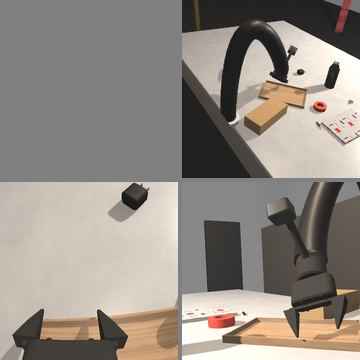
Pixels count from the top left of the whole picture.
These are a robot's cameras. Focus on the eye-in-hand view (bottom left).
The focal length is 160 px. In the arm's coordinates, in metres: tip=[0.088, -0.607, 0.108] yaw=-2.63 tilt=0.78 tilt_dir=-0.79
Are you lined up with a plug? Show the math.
Plug: pixel (134, 196)
Spot straight below the gripper: (76, 311)
Error right in the picture ≈ 0.092 m
Error up in the picture ≈ 0.149 m
Picture right, in the arm's axes = (cos(yaw), sin(yaw)) = (cos(-2.63), sin(-2.63)) = (-0.872, -0.490)
Picture up, in the arm's axes = (-sin(yaw), cos(yaw)) = (0.490, -0.872)
Move = error right * picture right + error up * picture up = 0.092 * (-0.872, -0.490) + 0.149 * (0.490, -0.872) = (-0.007, -0.175) m
New position = tip + move = (0.088, -0.607) + (-0.007, -0.175) = (0.081, -0.782) m
Length of the move = sqrt((-0.007)^2 + (-0.175)^2) = 0.175 m
Lined up (within 0.02 m)? 0.175 >= 0.02, so no
